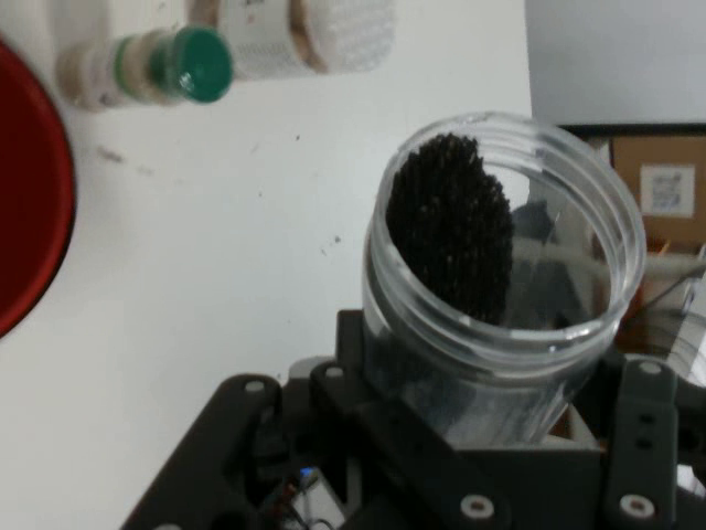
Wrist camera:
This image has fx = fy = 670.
[request] Measured from the camera, is the spot at pixel 538,358 farther than the spot at pixel 672,297? Write 1 for yes and 0 for no.
[reply] 0
[request] What is the distance between the camera and the spot at pixel 264,447? [centimetres]
[reply] 13.5 cm
[request] Can you tell me whether the spot at pixel 217,440 or the spot at pixel 525,229 is closer to the camera?
[reply] the spot at pixel 217,440
[request] Not the pixel distance, the real one: how far is the spot at pixel 223,423 from the spot at pixel 538,358? [centimetres]
[reply] 6.9 cm
[request] Need depth of the spot at pixel 351,298 from the camera. [centimetres]
[reply] 59.6 cm
